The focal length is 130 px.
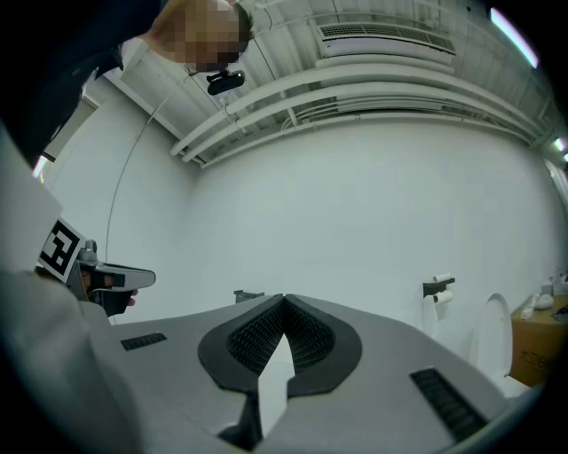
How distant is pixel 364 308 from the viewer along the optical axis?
60.3cm

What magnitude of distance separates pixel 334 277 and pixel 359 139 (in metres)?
1.127

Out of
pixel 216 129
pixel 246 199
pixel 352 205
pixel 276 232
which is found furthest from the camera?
pixel 216 129

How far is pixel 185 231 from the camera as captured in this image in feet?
4.519

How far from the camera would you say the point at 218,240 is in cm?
111.6

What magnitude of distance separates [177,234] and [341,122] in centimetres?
217.3

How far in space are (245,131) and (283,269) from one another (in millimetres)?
1399

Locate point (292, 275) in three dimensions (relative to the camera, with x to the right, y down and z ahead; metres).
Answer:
(0.043, 0.278, 0.802)

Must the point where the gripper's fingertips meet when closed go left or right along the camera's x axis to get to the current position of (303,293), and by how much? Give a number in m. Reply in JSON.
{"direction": "right", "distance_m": 0.116}

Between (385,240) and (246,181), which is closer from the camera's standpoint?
(385,240)

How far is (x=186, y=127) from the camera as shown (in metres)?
1.231

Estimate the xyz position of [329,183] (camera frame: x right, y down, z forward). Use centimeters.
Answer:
(31.5, -33.2, 90.1)

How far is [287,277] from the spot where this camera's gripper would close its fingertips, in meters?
0.742

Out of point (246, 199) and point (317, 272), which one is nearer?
point (317, 272)

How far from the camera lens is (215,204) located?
51.00 inches

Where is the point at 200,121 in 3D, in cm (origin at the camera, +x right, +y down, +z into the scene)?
(-106.8, -137.1, 122.8)

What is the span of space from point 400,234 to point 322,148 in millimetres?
898

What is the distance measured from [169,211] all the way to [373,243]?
1974 mm

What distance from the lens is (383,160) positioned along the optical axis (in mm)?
804

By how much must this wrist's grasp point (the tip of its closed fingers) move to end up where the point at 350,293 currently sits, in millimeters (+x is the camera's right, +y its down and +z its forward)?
(362, 297, 549)

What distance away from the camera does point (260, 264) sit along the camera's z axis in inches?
35.46

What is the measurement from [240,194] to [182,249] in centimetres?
95.3

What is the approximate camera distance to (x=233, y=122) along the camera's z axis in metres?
1.042

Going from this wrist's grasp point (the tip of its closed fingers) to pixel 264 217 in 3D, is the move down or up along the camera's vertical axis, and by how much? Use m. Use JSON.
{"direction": "up", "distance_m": 0.150}

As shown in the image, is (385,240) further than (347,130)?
No

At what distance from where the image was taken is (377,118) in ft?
3.064

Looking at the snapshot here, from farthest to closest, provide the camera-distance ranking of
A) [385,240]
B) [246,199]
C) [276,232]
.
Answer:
1. [246,199]
2. [276,232]
3. [385,240]
